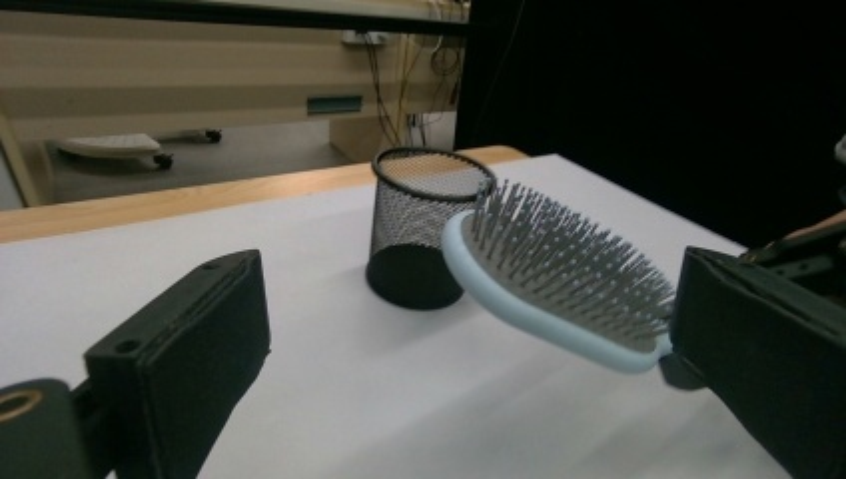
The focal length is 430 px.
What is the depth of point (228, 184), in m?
0.492
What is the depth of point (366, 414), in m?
0.245
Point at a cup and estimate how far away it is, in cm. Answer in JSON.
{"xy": [423, 226], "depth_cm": 29.1}
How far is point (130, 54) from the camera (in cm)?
114.4
